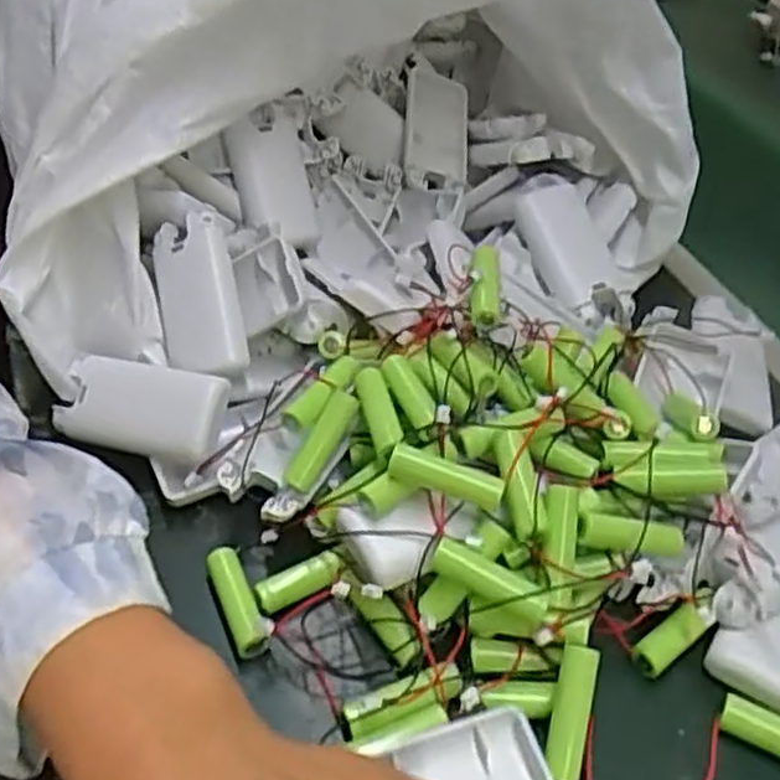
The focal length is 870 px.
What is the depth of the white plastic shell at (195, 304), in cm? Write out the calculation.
Edges: (191, 211), (219, 376)
Actual size ~ 8.9 cm
Apparent size = sqrt((219 - 191)**2 + (376 - 211)**2) = 167 px
Distance from the camera = focal length * actual size / apparent size = 870 * 8.9 / 167 = 46.4 cm
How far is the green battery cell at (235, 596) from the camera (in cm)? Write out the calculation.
Edges: (213, 549), (261, 654)
Actual size ~ 5.1 cm
Apparent size = sqrt((261 - 213)**2 + (654 - 549)**2) = 115 px
Distance from the camera = focal length * actual size / apparent size = 870 * 5.1 / 115 = 38.6 cm
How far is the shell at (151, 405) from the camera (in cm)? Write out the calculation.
Edges: (54, 406), (217, 445)
Actual size ~ 8.5 cm
Apparent size = sqrt((217 - 54)**2 + (445 - 406)**2) = 168 px
Distance from the camera = focal length * actual size / apparent size = 870 * 8.5 / 168 = 44.0 cm
